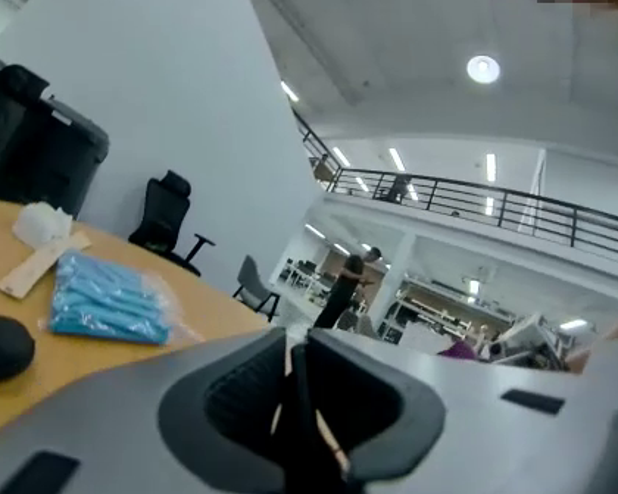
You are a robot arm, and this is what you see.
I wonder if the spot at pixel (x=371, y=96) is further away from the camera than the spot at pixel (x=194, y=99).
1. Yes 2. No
1
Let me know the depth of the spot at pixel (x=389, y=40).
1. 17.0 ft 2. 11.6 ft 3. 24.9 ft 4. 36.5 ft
2
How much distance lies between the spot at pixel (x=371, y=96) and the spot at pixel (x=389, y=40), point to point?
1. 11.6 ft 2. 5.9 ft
2
